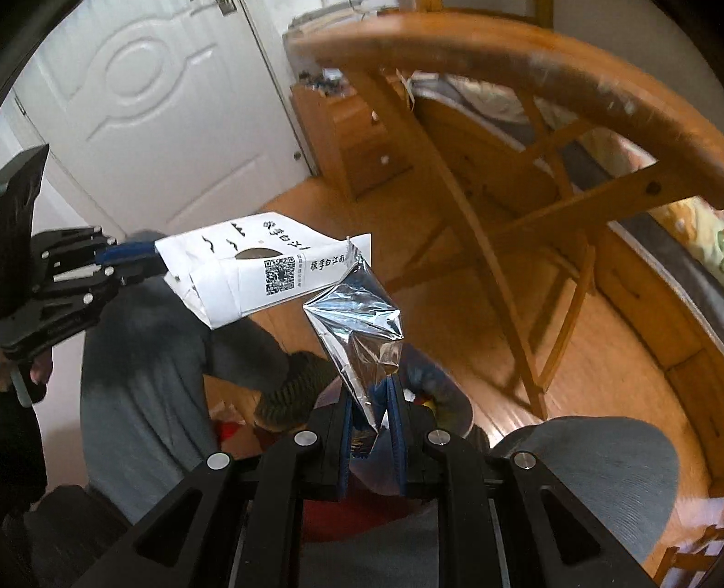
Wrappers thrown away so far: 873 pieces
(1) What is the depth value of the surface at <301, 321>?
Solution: around 35.8 inches
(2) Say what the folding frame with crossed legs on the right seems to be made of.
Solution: Wood
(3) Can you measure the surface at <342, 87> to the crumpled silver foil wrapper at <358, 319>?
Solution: around 39.6 inches
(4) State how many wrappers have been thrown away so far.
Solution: 873 pieces
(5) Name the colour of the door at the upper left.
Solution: The door is white.
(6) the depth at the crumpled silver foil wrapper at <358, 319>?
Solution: around 4.5 inches
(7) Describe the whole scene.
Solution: Black grippers hold a shiny foil piece and a white printed packet above a small bin in a room. Someone in grey trousers sits around the bin, with one slippered foot visible. Behind are a closed door, a small cabinet, a folding frame with crossed legs and what looks like a bed.
